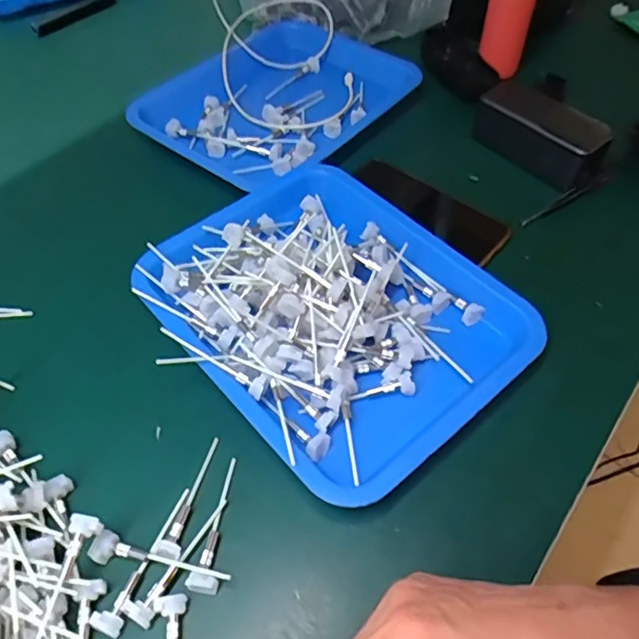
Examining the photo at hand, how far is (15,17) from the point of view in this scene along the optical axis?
2.692 feet

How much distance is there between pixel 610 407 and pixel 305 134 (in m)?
0.41

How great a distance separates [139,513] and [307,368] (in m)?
0.15

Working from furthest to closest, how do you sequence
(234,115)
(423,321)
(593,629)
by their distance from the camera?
(234,115) > (423,321) > (593,629)

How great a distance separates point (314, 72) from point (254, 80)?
0.253 feet

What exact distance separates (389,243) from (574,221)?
19.2 cm

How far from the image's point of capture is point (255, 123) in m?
0.64

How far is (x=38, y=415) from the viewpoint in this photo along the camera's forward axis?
42.4 cm

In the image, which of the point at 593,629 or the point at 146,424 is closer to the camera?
the point at 593,629

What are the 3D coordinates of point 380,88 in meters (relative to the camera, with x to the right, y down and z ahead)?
(0.071, -0.269, 0.652)

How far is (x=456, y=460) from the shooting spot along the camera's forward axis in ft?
1.29

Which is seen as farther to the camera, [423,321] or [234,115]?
[234,115]

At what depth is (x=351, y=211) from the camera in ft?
1.73

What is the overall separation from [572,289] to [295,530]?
1.036 ft

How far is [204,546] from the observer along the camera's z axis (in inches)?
13.92

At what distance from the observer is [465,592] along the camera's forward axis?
248 millimetres

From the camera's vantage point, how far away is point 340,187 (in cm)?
53.2

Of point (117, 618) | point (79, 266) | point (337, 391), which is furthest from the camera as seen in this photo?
point (79, 266)

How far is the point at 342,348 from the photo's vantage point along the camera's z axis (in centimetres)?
40.5

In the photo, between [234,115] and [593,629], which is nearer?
[593,629]

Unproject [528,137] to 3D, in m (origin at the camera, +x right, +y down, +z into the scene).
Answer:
(0.209, -0.183, 0.558)

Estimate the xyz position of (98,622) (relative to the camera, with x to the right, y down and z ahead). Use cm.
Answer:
(-12.6, 17.3, 32.2)

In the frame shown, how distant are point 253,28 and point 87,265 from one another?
42.8 cm
